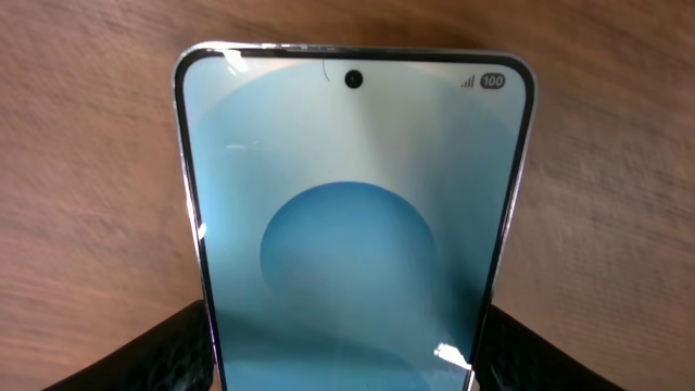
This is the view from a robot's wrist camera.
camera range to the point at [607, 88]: 8.3 cm
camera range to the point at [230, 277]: 7.8 cm
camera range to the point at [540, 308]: 10.9 cm
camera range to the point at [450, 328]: 8.6 cm
